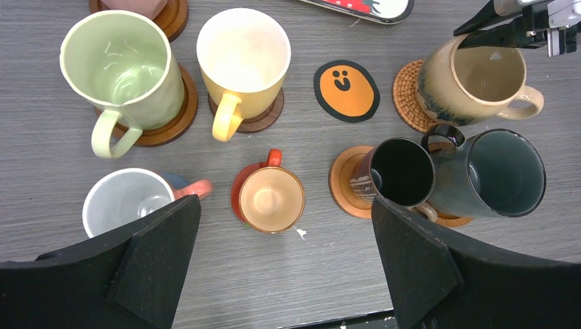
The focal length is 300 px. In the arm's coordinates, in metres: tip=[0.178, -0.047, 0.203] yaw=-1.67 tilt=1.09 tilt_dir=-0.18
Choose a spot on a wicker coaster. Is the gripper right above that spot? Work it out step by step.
Wicker coaster: at (410, 111)
Spot straight below the gripper: (263, 213)
Offset right in the picture ~ 0.195 m
Offset up in the picture ~ 0.137 m
Picture right, in the arm's axes = (cos(yaw), sin(yaw)) = (cos(-1.67), sin(-1.67)) = (-0.099, -0.995)
Picture up, in the arm's axes = (-sin(yaw), cos(yaw)) = (0.995, -0.099)
Move = offset right * picture right + offset up * picture up = 0.195 * (-0.099, -0.995) + 0.137 * (0.995, -0.099) = (0.117, -0.208) m
New position = tip + move = (0.178, -0.047) + (0.117, -0.208) = (0.295, -0.255) m
Distance to move = sqrt(0.117**2 + (-0.208)**2) = 0.239 m
Lined up (within 0.02 m)? 0.239 >= 0.02, so no
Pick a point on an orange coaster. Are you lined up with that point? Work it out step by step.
Orange coaster: at (172, 17)
Spot straight below the gripper: (263, 213)
Offset right in the picture ~ -0.111 m
Offset up in the picture ~ 0.232 m
Picture right, in the arm's axes = (cos(yaw), sin(yaw)) = (cos(-1.67), sin(-1.67)) = (-0.099, -0.995)
Picture up, in the arm's axes = (-sin(yaw), cos(yaw)) = (0.995, -0.099)
Move = offset right * picture right + offset up * picture up = -0.111 * (-0.099, -0.995) + 0.232 * (0.995, -0.099) = (0.242, 0.087) m
New position = tip + move = (0.178, -0.047) + (0.242, 0.087) = (0.420, 0.040) m
Distance to move = sqrt(0.242**2 + 0.087**2) = 0.257 m
Lined up (within 0.02 m)? 0.257 >= 0.02, so no
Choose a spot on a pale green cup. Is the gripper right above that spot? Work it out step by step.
Pale green cup: at (120, 68)
Spot straight below the gripper: (263, 213)
Offset right in the picture ~ -0.150 m
Offset up in the picture ~ 0.148 m
Picture right, in the arm's axes = (cos(yaw), sin(yaw)) = (cos(-1.67), sin(-1.67)) = (-0.099, -0.995)
Picture up, in the arm's axes = (-sin(yaw), cos(yaw)) = (0.995, -0.099)
Move = offset right * picture right + offset up * picture up = -0.150 * (-0.099, -0.995) + 0.148 * (0.995, -0.099) = (0.162, 0.135) m
New position = tip + move = (0.178, -0.047) + (0.162, 0.135) = (0.340, 0.088) m
Distance to move = sqrt(0.162**2 + 0.135**2) = 0.211 m
Lined up (within 0.02 m)? 0.211 >= 0.02, so no
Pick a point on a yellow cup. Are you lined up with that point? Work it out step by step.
Yellow cup: at (242, 47)
Spot straight below the gripper: (263, 213)
Offset right in the picture ~ -0.025 m
Offset up in the picture ~ 0.158 m
Picture right, in the arm's axes = (cos(yaw), sin(yaw)) = (cos(-1.67), sin(-1.67)) = (-0.099, -0.995)
Picture up, in the arm's axes = (-sin(yaw), cos(yaw)) = (0.995, -0.099)
Move = offset right * picture right + offset up * picture up = -0.025 * (-0.099, -0.995) + 0.158 * (0.995, -0.099) = (0.160, 0.009) m
New position = tip + move = (0.178, -0.047) + (0.160, 0.009) = (0.338, -0.038) m
Distance to move = sqrt(0.160**2 + 0.009**2) = 0.160 m
Lined up (within 0.02 m)? 0.160 >= 0.02, so no
